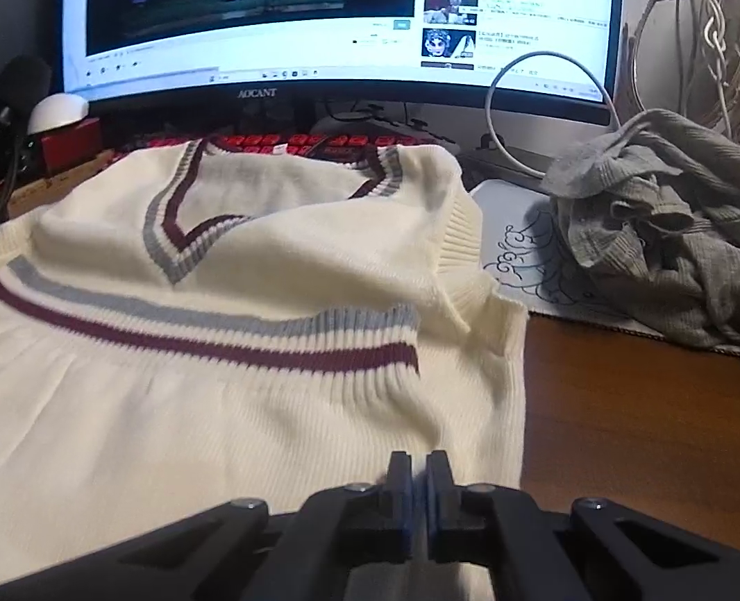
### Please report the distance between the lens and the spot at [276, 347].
23.5 centimeters

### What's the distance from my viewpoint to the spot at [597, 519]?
7.5 centimeters

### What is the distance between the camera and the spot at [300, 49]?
42.2 centimeters

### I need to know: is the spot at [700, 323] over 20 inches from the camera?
No

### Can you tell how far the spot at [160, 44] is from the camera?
46.4 centimeters

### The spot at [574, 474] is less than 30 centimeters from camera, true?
Yes

